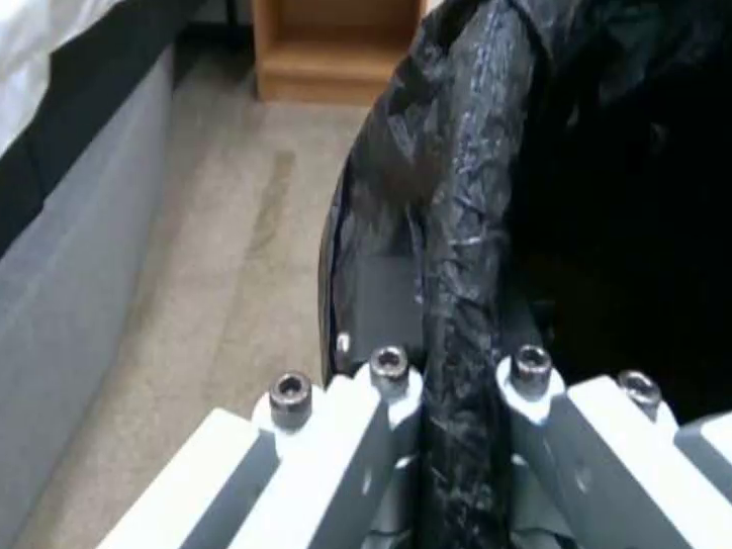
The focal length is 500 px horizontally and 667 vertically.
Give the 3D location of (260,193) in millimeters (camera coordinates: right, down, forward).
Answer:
(-198, -115, 939)

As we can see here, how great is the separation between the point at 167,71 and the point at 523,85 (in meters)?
1.011

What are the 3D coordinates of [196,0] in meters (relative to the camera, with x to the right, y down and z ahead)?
(-0.346, -0.422, 1.006)

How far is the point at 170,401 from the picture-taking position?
24.71 inches

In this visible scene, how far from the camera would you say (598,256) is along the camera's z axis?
0.211 m

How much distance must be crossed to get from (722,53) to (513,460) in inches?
6.06

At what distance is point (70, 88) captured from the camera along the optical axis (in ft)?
1.882

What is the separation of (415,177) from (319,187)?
2.784 feet

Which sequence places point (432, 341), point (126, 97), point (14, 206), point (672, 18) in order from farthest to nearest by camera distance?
1. point (126, 97)
2. point (14, 206)
3. point (672, 18)
4. point (432, 341)

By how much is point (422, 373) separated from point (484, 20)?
58 millimetres

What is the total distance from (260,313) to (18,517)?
326 mm

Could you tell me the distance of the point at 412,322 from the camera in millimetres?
98

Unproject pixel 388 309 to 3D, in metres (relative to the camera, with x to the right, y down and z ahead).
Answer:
(0.005, 0.005, 0.101)

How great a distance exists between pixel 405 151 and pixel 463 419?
0.192ft

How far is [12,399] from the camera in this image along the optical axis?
1.561 ft

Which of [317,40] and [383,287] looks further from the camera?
[317,40]

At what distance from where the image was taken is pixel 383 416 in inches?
3.26

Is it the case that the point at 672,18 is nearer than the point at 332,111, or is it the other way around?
the point at 672,18

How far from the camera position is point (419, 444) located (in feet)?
0.292

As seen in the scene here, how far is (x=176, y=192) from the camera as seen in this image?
3.041ft

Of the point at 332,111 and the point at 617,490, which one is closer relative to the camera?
the point at 617,490

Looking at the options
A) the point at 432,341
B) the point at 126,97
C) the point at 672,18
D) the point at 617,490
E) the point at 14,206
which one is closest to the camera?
the point at 617,490

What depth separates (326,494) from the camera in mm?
68
